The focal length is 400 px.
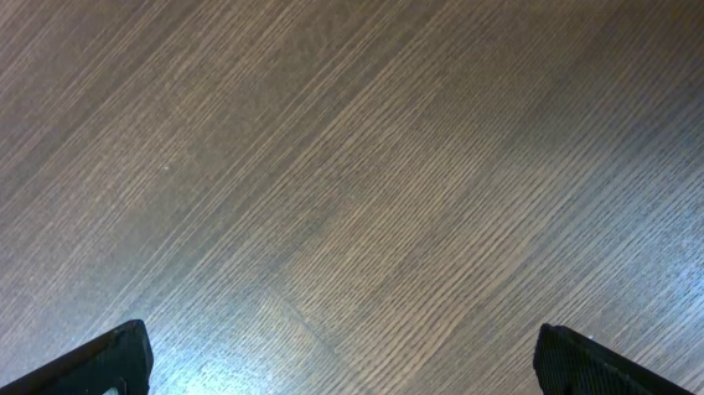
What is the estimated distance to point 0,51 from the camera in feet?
0.931

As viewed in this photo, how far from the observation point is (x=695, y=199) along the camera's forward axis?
0.231 metres

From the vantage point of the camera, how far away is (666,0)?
23.9 cm

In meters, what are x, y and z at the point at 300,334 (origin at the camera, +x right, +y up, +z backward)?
(-0.032, -0.086, -0.251)

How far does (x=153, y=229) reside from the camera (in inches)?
10.43

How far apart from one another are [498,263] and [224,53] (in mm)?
221

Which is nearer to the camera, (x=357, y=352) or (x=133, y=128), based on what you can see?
(x=357, y=352)

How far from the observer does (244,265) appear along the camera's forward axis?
25.7cm

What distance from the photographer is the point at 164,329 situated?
0.855ft

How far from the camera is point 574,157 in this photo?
239 mm

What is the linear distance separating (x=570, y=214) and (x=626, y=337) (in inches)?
3.02

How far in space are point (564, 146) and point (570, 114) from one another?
0.066ft

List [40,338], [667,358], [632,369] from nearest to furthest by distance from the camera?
1. [632,369]
2. [667,358]
3. [40,338]

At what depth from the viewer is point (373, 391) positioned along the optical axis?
0.801 ft

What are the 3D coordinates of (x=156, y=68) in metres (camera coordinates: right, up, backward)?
(-0.132, 0.087, -0.271)

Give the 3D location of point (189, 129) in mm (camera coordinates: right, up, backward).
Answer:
(-108, 45, -266)

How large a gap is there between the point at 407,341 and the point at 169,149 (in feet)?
0.646

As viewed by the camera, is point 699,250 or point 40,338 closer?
point 699,250

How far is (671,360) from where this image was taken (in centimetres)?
22.8

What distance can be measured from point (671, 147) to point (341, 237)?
0.665 ft

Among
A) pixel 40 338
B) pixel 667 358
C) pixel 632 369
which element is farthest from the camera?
pixel 40 338

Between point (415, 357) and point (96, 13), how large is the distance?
1.034 feet

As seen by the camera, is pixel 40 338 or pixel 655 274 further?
pixel 40 338
